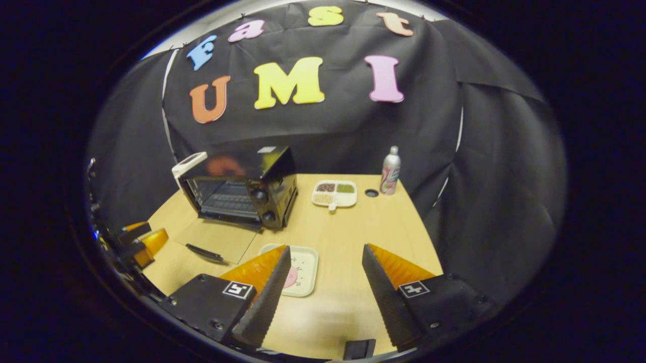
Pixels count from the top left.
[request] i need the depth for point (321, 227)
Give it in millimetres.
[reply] 431
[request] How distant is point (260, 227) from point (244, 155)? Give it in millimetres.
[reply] 247
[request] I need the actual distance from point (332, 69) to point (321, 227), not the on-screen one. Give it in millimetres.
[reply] 699
